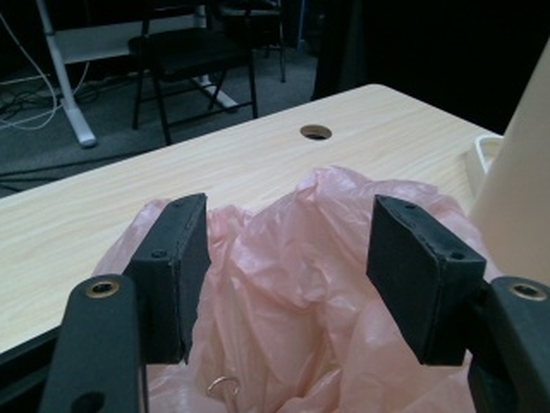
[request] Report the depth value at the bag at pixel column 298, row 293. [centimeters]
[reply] It's about 24 cm away.
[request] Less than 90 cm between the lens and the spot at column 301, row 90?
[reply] nope
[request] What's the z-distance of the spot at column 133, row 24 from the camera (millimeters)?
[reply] The depth is 1806 mm.
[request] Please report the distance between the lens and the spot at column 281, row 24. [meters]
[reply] Maybe 2.18 m.
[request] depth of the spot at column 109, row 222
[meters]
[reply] Estimated at 0.40 m.
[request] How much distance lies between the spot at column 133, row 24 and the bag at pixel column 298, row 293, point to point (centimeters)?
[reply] Close to 197 cm.
